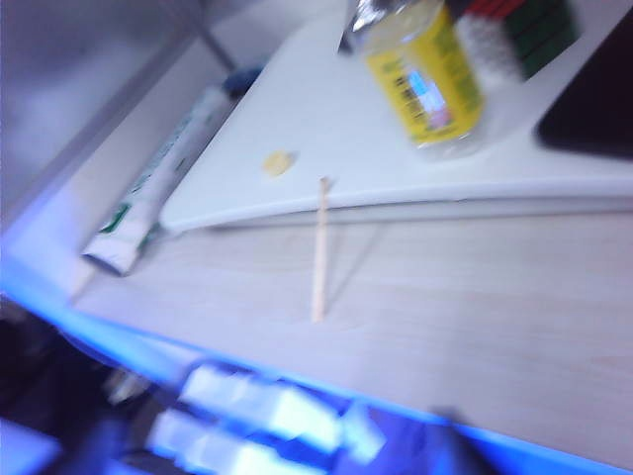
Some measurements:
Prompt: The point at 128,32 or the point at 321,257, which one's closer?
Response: The point at 321,257.

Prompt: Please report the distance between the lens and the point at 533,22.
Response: Approx. 34.6 cm.

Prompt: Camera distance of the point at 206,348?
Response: Approx. 48.5 cm.

